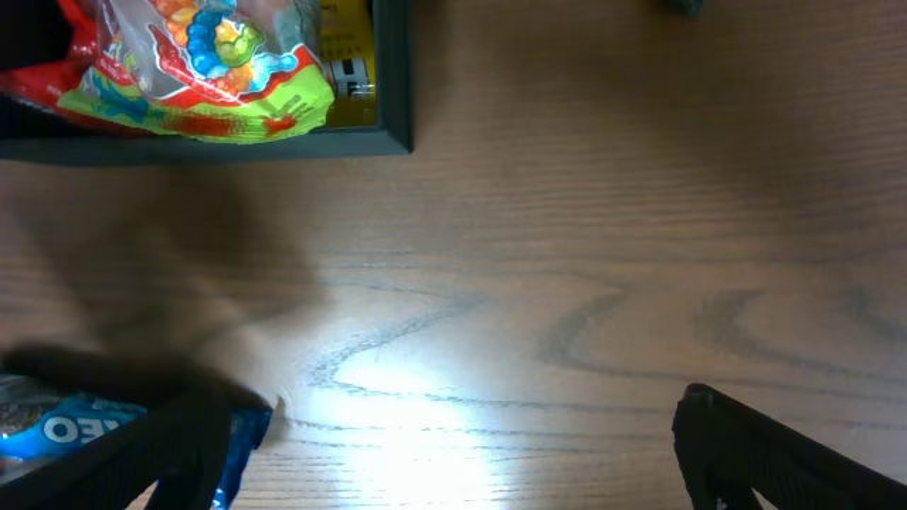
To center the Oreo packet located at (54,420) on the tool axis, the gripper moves 22 centimetres to the left and 12 centimetres down.
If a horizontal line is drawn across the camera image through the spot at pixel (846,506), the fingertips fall above it.
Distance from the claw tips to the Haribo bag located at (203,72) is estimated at 16 centimetres.
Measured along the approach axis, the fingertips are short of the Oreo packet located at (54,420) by 12 centimetres.
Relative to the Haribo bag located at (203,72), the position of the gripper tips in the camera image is lower.
